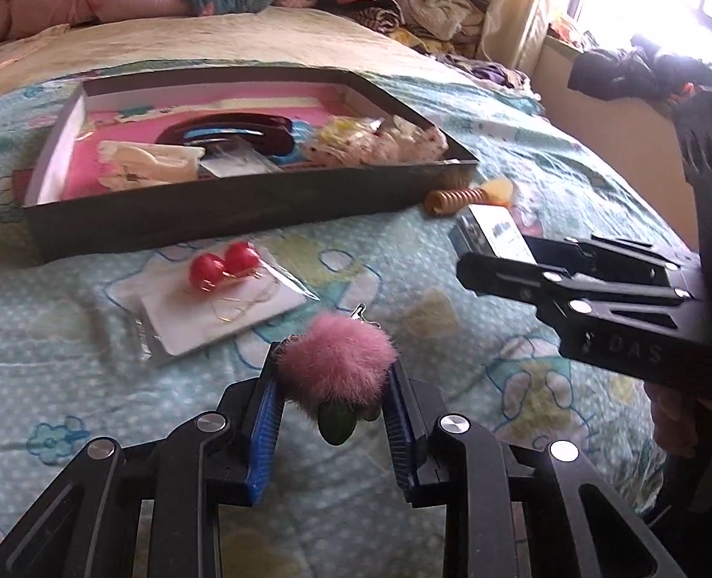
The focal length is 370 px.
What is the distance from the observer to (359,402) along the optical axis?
98 millimetres

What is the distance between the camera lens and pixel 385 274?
0.199 m

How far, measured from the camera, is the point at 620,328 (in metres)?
0.097

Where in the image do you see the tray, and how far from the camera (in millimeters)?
(211, 215), 180 millimeters

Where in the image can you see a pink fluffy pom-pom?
(333, 367)

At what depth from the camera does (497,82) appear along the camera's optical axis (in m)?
1.333

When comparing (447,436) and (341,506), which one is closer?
(447,436)

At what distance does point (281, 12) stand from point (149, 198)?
4.313ft

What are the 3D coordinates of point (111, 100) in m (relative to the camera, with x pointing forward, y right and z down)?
(0.269, -0.238, -0.183)

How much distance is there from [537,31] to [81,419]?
86.15 inches

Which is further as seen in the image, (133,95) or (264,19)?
(264,19)

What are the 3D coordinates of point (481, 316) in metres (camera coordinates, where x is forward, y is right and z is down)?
(0.201, 0.071, 0.016)

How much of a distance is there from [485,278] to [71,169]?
285mm

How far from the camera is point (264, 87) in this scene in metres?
0.345

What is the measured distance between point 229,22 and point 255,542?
109.2 centimetres

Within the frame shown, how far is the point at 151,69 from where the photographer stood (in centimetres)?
38.2

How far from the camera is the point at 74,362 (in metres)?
0.119

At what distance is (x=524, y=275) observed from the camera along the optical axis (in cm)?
14.7

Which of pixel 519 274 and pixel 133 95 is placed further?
pixel 133 95
